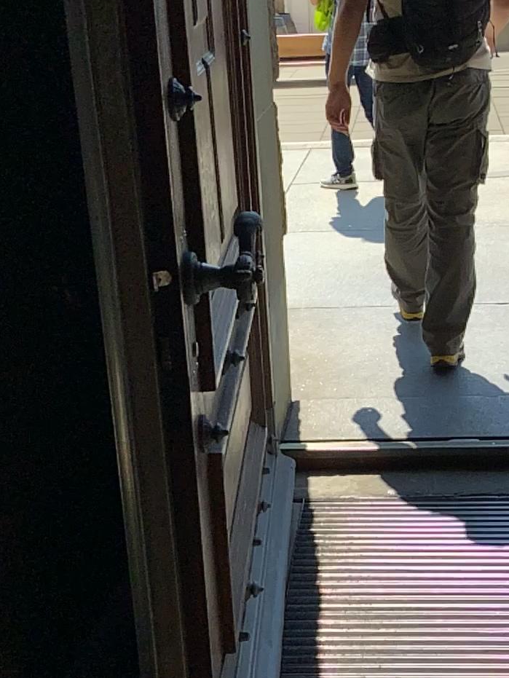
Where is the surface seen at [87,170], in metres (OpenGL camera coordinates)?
(-0.22, 0.23, -1.59)

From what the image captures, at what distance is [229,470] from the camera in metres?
1.99

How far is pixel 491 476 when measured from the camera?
10.2 ft

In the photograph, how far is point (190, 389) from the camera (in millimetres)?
1806

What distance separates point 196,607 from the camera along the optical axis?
187 cm

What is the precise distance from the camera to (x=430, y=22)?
11.9 feet

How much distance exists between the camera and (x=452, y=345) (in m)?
3.90

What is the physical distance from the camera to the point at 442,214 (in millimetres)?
3883

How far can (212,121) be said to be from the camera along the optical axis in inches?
69.6

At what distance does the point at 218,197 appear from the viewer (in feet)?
6.01
